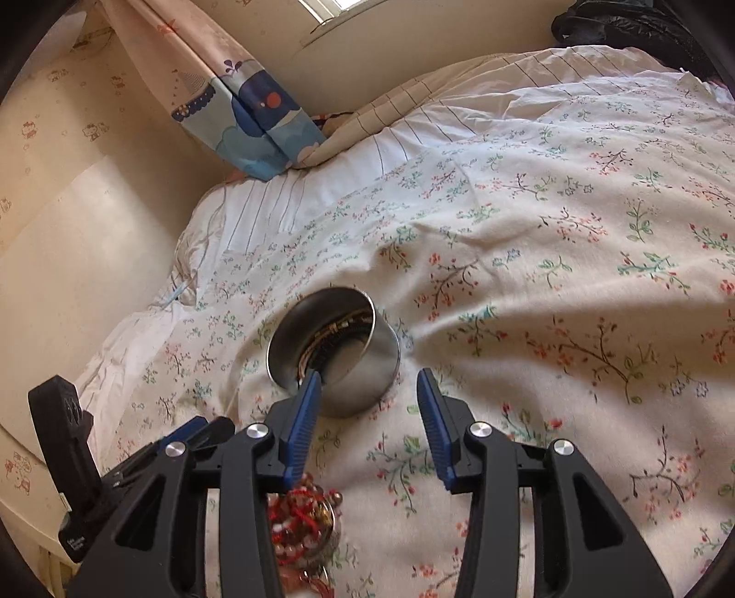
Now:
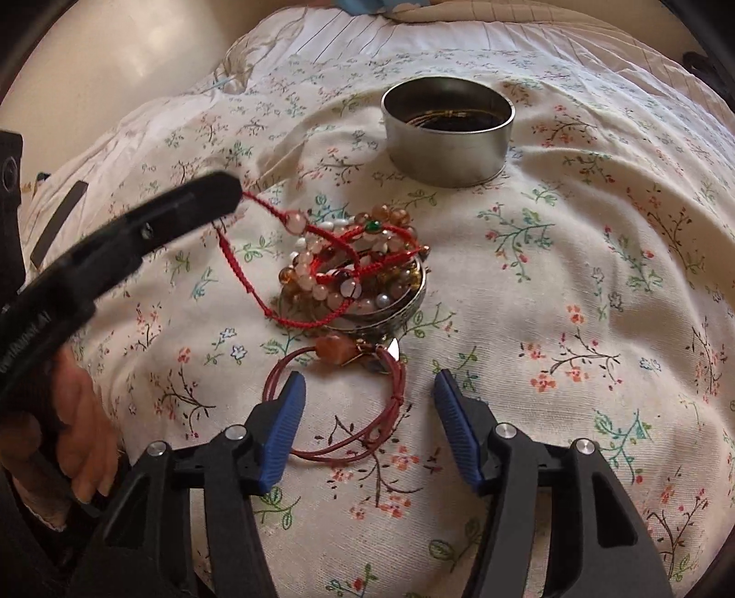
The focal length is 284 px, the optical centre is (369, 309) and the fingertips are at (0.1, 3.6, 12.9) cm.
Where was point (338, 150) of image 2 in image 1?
[262, 398]
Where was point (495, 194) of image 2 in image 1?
[384, 419]
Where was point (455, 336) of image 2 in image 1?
[357, 567]
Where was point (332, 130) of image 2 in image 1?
[255, 371]
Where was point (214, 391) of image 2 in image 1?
out of view
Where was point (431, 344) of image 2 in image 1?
[345, 573]
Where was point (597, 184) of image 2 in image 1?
[488, 351]
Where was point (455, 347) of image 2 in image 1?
[357, 574]
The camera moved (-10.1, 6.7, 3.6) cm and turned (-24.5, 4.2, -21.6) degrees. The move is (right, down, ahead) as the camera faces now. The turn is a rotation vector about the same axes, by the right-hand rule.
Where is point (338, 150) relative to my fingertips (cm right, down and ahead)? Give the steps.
Match in image 1: (262, 398)
Lens distortion: too large to triangulate
Depth ≈ 21.3 cm
Right of the camera ≈ -2.6 cm
Down from the camera ≈ -13.5 cm
From the fingertips = (right, down, depth) - fingertips = (-2.6, -13.5, 21.3) - (0.1, 3.6, 12.9) = (-2.7, -17.1, 8.4) cm
Between the fingers? no
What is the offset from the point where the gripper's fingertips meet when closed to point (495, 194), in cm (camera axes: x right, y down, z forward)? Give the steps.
Match in image 1: (384, 419)
Lens distortion: too large to triangulate
Depth ≈ 16.5 cm
Right of the camera ≈ 8.4 cm
Down from the camera ≈ -7.6 cm
From the fingertips = (right, down, depth) - fingertips = (8.4, -7.6, 16.5) - (0.1, 3.6, 12.9) = (8.3, -11.2, 3.6) cm
Between the fingers? no
